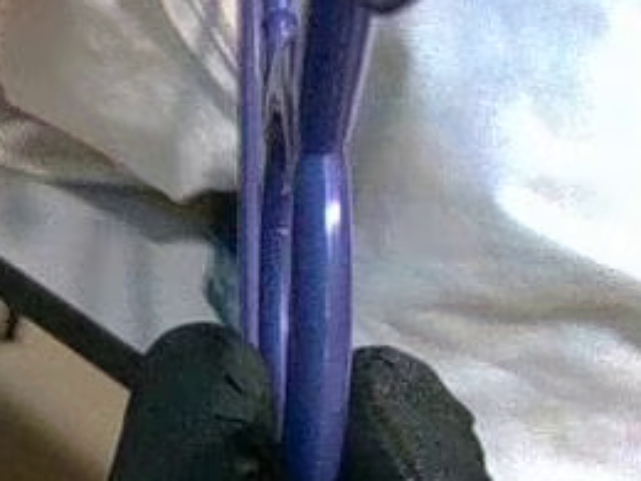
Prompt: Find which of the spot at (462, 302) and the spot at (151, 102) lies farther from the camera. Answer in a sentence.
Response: The spot at (151, 102) is deeper.

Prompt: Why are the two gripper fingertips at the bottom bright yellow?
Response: They aren't yellow; they're black.

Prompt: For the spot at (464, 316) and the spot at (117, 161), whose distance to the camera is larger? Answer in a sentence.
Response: That's the spot at (117, 161).

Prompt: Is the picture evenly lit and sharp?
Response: No, it looks soft and grainy, and the right side is so bright that it's washed out.

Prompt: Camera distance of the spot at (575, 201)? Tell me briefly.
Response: Approximately 24.3 centimeters.

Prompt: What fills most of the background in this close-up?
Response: Mostly pale, wrinkled material that looks like fabric, with a tan patch in the lower left corner.

